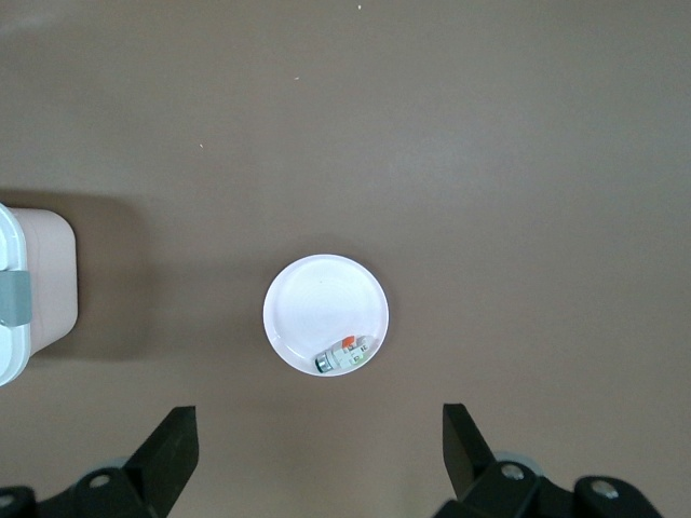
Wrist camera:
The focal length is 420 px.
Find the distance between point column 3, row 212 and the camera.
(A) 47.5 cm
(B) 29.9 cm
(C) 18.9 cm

(A) 47.5 cm

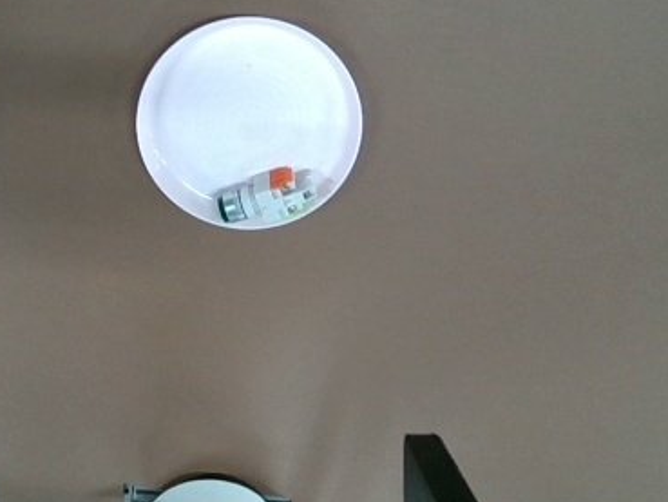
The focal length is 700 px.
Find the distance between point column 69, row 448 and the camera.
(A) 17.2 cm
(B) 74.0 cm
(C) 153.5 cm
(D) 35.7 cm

(B) 74.0 cm

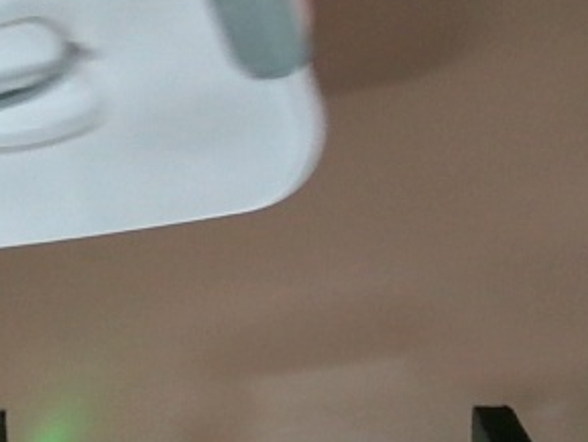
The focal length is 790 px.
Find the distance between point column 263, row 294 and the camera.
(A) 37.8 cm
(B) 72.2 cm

(B) 72.2 cm

